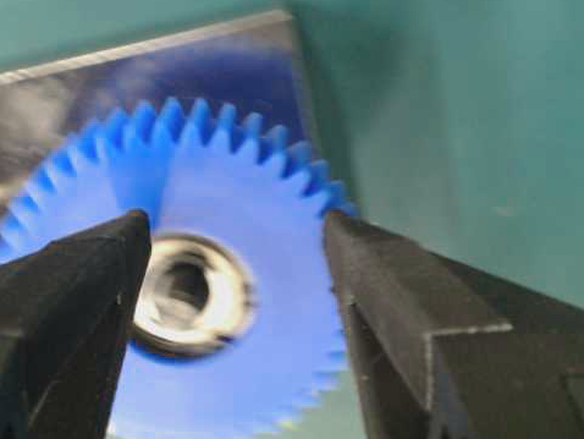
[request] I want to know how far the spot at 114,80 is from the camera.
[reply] 0.208 m
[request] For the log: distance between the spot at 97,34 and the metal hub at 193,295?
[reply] 0.096 m
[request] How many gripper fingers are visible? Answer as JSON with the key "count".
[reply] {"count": 2}
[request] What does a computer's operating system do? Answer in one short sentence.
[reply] It manages the computer's hardware and lets other programs run on it.
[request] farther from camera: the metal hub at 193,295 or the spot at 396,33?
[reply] the spot at 396,33
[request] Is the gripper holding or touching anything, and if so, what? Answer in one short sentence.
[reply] The gripper's fingers are over the blue gear, but it isn't clear whether they are touching it.
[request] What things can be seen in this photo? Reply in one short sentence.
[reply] There is a blue toothed gear with a metal centre, a shiny metal plate, two dark gripper fingers and a green surface.
